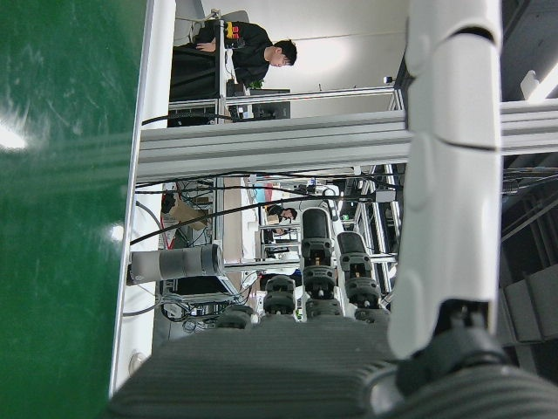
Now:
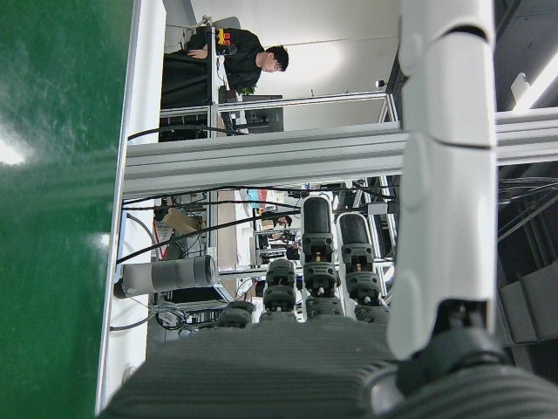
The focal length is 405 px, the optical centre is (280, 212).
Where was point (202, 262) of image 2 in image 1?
[209, 250]
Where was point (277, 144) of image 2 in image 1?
[285, 131]
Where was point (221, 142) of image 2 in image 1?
[229, 128]
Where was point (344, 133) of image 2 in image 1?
[352, 121]
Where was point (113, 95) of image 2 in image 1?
[128, 77]
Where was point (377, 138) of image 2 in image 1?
[384, 126]
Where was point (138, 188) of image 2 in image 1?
[149, 171]
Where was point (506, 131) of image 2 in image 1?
[512, 121]
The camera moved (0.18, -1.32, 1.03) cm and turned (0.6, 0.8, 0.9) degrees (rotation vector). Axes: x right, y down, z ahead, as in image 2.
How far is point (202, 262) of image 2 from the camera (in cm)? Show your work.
Match in image 1: (209, 250)
Lens distortion: small
Without the rotation = (209, 250) rotated by (-0.6, -0.8, -0.9) degrees = (204, 256)
Disparity in y = 256 − 262 = -6 px, too small to triangulate
Depth ≈ 97.0 cm
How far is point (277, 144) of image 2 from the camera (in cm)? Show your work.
Match in image 1: (285, 131)
Lens distortion: small
Without the rotation = (285, 131) rotated by (-0.6, -0.8, -0.9) degrees = (278, 135)
Disparity in y = 135 − 144 = -9 px, too small to triangulate
Depth ≈ 49.3 cm
